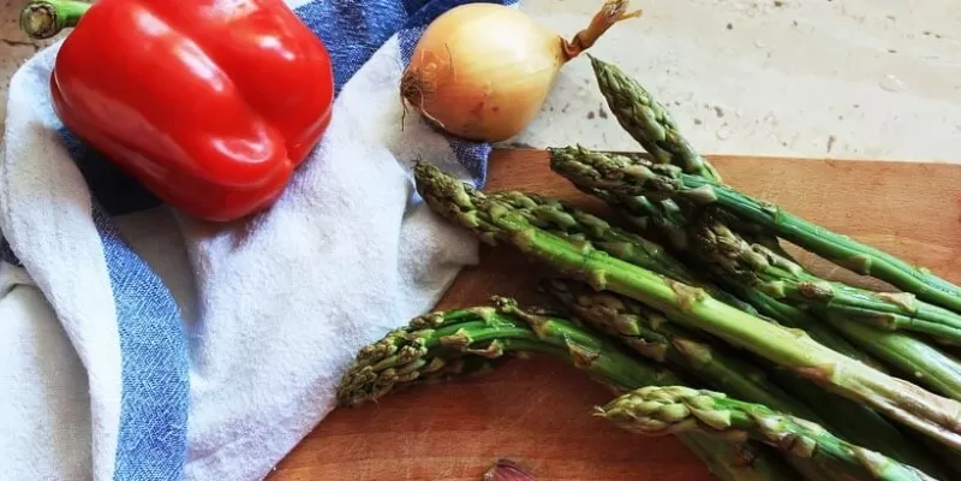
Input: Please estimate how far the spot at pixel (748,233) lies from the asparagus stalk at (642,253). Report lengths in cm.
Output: 3.7 cm
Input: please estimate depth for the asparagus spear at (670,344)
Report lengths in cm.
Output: 50.1 cm
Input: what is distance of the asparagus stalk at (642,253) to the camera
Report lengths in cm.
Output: 51.4 cm
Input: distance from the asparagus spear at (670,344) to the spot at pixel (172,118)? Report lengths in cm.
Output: 17.9 cm
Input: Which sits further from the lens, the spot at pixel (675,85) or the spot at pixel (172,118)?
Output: the spot at pixel (675,85)
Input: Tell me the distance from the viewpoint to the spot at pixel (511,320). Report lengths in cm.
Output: 51.7 cm
